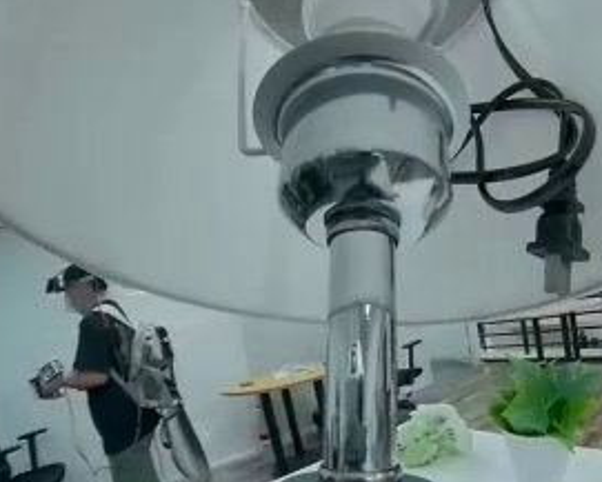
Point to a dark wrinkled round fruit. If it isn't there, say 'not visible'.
not visible
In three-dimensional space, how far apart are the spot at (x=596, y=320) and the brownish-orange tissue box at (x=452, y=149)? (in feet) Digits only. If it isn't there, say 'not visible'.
not visible
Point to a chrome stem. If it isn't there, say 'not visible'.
(x=360, y=356)
